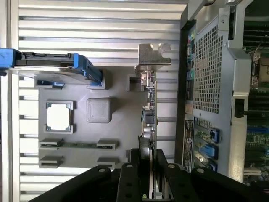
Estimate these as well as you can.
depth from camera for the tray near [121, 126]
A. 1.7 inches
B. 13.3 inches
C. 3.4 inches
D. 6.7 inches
B.
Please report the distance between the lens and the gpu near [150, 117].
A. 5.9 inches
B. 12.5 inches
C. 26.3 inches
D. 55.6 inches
A.
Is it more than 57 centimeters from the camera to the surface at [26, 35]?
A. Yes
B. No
B.
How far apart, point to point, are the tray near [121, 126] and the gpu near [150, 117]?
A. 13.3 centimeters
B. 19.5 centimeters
B.
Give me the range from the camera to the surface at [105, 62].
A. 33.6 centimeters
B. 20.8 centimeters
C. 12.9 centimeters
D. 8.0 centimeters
A.
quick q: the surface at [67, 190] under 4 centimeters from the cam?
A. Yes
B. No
B.
